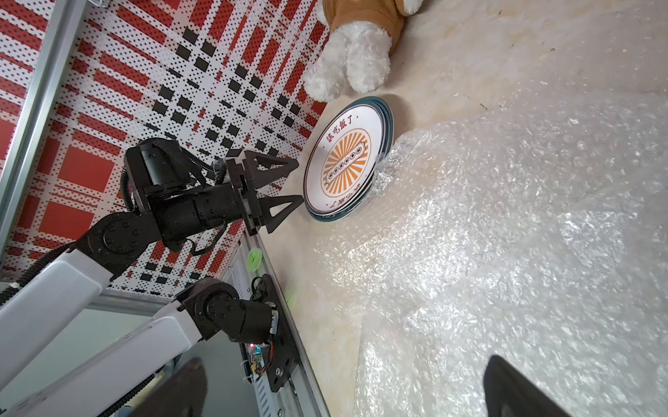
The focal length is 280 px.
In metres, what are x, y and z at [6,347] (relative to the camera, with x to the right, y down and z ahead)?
(-0.334, 0.133, 0.286)

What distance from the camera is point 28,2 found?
443 millimetres

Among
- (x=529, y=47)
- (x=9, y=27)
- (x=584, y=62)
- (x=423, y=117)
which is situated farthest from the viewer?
(x=9, y=27)

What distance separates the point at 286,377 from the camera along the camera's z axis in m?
0.409

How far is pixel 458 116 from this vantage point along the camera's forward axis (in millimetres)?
341

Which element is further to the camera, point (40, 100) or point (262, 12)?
point (262, 12)

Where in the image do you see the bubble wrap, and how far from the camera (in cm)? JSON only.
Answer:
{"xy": [543, 275], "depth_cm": 21.5}

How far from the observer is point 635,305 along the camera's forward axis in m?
0.174

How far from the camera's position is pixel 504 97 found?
30.2 cm

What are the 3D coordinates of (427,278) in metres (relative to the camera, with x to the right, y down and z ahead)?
(0.098, 0.068, 0.289)

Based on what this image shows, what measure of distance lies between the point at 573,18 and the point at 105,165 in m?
0.754

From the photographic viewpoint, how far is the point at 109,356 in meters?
0.332

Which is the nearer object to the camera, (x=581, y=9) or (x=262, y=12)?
(x=581, y=9)

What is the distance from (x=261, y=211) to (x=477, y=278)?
320 millimetres

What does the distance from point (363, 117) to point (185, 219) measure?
0.305 metres

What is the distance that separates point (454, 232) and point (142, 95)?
0.604m

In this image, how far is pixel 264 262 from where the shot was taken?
60.5 centimetres

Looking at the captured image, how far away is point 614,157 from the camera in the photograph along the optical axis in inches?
8.23
